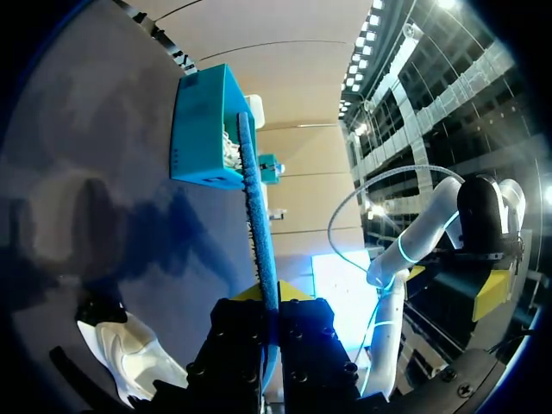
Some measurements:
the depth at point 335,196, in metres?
2.290 metres
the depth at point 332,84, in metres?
1.822 metres
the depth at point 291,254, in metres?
2.181 metres
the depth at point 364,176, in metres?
6.706 metres
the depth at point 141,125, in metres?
0.258 metres
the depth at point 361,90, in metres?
5.424 metres
